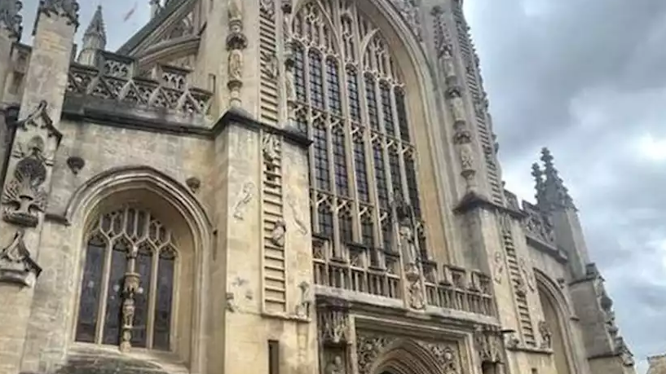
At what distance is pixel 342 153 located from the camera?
16521mm

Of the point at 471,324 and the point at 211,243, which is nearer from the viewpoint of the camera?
the point at 211,243

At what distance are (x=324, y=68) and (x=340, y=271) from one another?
7.52m

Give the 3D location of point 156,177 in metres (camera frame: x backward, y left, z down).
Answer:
(-11.10, 3.75, -0.21)

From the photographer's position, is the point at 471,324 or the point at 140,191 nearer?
the point at 140,191

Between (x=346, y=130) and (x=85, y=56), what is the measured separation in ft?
38.2

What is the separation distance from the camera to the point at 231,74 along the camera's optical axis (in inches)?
501

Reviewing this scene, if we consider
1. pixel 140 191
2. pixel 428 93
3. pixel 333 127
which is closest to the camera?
pixel 140 191

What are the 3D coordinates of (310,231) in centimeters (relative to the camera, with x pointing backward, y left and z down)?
(-1212, 53, 99)

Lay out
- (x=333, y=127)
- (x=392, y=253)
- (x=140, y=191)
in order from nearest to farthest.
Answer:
(x=140, y=191) < (x=392, y=253) < (x=333, y=127)

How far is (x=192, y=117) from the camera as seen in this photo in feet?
40.6

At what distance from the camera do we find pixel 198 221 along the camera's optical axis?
1133cm

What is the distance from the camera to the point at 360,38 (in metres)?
19.5

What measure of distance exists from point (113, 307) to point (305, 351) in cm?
392

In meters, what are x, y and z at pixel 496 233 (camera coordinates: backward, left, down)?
(-17.08, -4.88, 1.41)

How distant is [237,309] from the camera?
10154 millimetres

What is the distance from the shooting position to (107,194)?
10.6m

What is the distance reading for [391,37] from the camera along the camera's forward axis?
66.9ft

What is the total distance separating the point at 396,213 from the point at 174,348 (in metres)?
7.36

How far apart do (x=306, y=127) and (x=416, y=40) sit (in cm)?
713

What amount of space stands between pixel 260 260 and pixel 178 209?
2.14 metres

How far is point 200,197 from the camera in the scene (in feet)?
38.0

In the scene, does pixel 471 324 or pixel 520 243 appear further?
pixel 520 243
